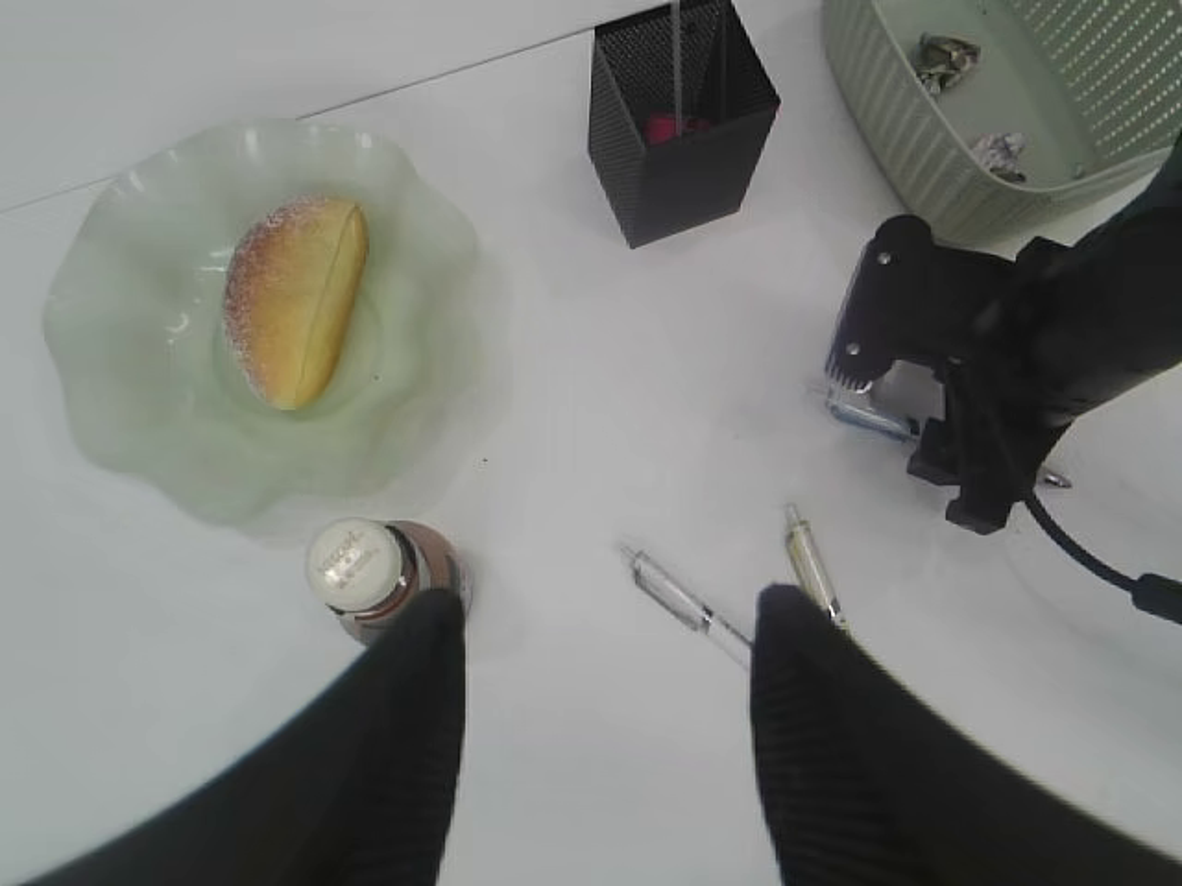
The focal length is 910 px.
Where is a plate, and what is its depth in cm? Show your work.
Position in the image: (161, 407)
Endpoints: (169, 494), (359, 131)
Apparent size = sqrt((359 - 169)^2 + (494 - 131)^2) = 410 px
Actual size ≈ 21.3 cm
Distance from the camera = focal length * actual size / apparent size = 910 * 21.3 / 410 = 47.3 cm
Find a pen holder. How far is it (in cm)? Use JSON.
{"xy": [671, 183], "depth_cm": 47.3}
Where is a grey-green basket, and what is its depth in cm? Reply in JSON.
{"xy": [1081, 74], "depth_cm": 55.4}
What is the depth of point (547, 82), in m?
0.568
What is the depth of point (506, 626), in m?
0.476
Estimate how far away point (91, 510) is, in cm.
48.8
